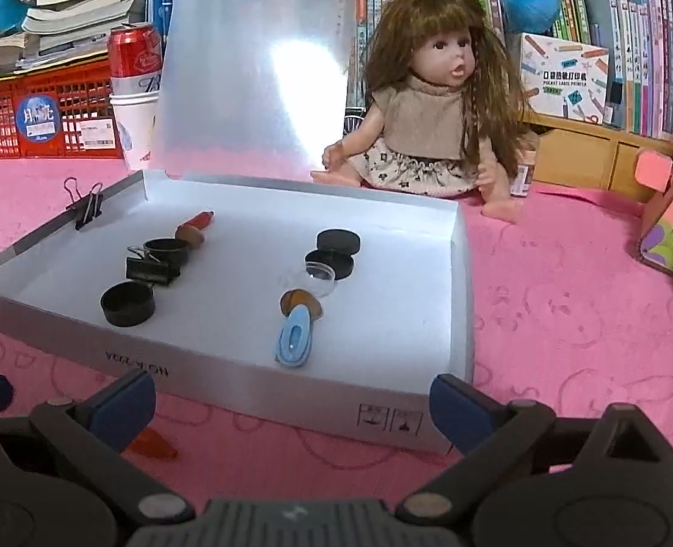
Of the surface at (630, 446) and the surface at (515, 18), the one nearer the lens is the surface at (630, 446).
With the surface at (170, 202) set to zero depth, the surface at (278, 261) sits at -3.2 inches.
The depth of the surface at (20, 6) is 20.1 inches.
